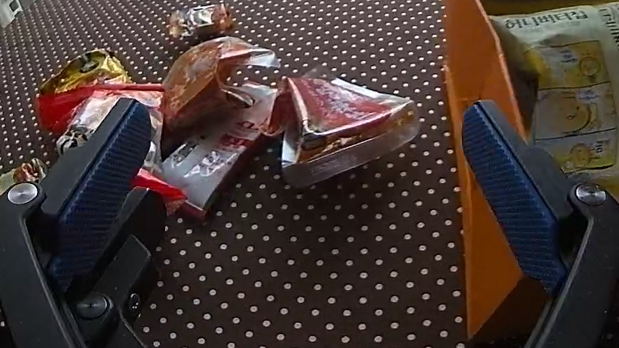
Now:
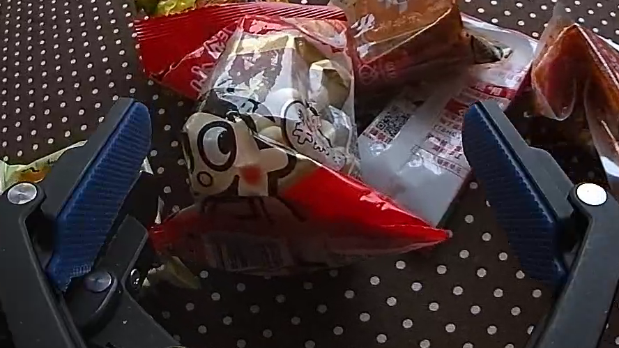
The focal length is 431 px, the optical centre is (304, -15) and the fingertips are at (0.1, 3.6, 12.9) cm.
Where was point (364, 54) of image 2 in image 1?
[171, 110]
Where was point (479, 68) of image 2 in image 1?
[239, 112]
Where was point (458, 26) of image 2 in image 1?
[219, 88]
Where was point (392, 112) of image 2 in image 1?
[188, 143]
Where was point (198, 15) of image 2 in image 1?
[73, 93]
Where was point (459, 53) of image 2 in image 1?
[223, 104]
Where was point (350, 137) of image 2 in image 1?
[156, 157]
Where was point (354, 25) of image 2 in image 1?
[169, 93]
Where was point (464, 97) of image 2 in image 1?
[233, 132]
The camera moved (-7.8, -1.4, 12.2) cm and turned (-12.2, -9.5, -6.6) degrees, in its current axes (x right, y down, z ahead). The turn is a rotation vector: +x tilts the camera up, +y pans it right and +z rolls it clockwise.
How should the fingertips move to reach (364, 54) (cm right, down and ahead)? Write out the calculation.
In image 1: (171, 110)
Lens distortion: too large to triangulate
Depth ≈ 19.0 cm
Right of the camera = (x - centre x) · depth / focal length = (364 - 304) · 19.0 / 431 = 2.6 cm
Down from the camera = (y - centre y) · depth / focal length = (54 - (-15)) · 19.0 / 431 = 3.0 cm
From the fingertips = (right, down, depth) - fingertips = (2.6, 3.0, 19.0) - (0.1, 3.6, 12.9) = (2.5, -0.6, 6.1) cm
Between the fingers? no
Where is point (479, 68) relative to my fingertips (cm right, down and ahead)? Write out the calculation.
In image 1: (239, 112)
Lens distortion: too large to triangulate
Depth ≈ 17.8 cm
Right of the camera ≈ 7.8 cm
Down from the camera ≈ 3.7 cm
From the fingertips = (right, down, depth) - fingertips = (7.8, 3.7, 17.8) - (0.1, 3.6, 12.9) = (7.7, 0.1, 4.9) cm
Between the fingers? no
